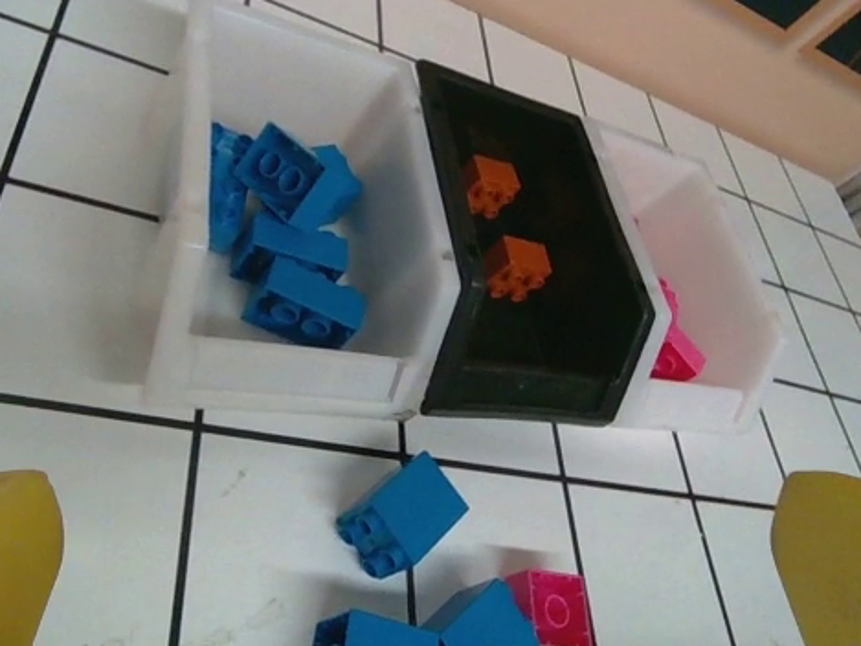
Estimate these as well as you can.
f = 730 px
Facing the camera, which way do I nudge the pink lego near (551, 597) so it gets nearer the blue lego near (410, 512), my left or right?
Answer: right
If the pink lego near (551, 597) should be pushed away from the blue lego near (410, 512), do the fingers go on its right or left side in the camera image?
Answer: left
